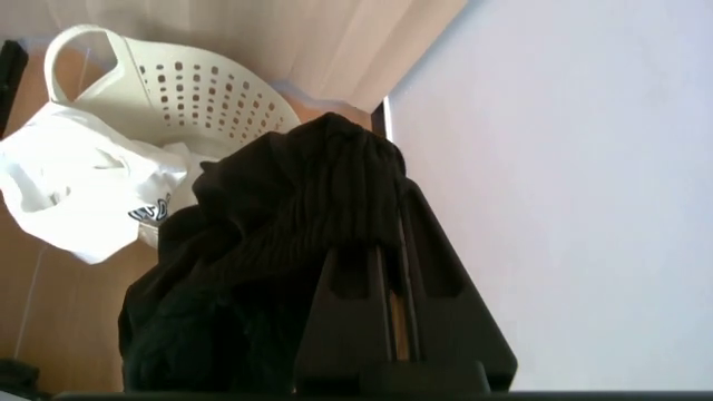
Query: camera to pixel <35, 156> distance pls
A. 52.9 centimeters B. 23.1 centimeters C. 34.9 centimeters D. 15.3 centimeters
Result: A
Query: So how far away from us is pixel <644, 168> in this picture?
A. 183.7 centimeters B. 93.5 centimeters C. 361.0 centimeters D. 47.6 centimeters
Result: D
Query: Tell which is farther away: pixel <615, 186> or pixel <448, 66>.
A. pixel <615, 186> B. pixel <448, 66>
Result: B
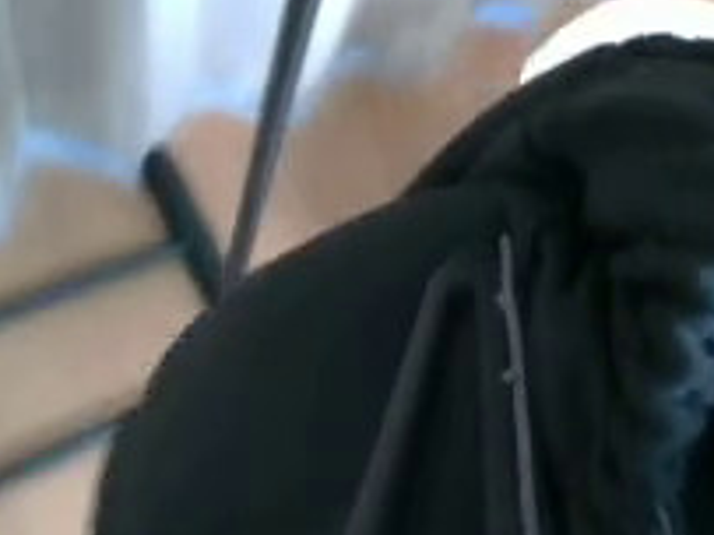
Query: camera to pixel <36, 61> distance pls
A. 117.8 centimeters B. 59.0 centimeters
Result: A
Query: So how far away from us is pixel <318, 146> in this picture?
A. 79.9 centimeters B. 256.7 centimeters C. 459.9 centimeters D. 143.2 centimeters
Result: D
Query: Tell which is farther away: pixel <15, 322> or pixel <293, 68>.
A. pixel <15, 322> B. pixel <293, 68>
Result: A
